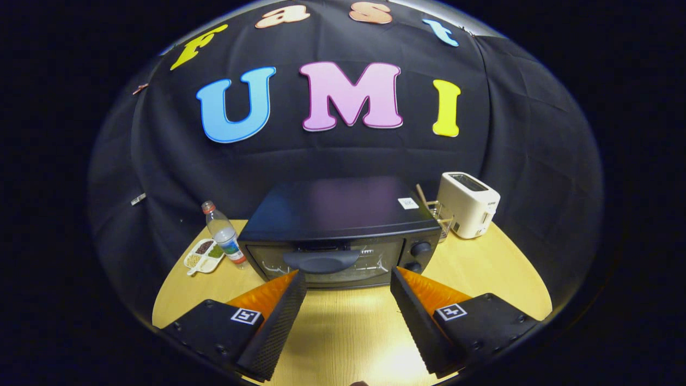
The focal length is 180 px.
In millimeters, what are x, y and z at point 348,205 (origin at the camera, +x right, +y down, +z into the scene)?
(10, 24, 299)

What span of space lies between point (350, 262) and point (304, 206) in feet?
0.449

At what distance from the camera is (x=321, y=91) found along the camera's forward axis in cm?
51.1

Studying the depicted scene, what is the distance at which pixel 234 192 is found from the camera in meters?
0.654

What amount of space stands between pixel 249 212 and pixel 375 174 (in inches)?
22.56

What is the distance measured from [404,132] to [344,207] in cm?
48.7

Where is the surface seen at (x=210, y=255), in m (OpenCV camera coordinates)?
(-0.385, 0.202, 0.364)

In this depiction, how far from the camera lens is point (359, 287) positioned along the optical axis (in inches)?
11.38

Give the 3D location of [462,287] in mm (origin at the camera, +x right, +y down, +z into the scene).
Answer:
(247, 224, 244)

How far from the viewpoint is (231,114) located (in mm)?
509

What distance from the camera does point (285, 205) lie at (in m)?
0.307

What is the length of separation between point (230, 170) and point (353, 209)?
59.6 cm

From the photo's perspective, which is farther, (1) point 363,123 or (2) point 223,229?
(1) point 363,123

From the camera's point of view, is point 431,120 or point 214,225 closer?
point 214,225

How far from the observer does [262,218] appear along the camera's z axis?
0.268m

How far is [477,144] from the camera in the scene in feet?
2.093

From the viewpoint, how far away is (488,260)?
0.291m

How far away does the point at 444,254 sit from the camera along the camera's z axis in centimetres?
35.5

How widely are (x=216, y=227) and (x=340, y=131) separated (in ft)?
1.690

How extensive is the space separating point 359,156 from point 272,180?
1.150 ft

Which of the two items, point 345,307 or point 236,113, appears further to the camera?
point 236,113
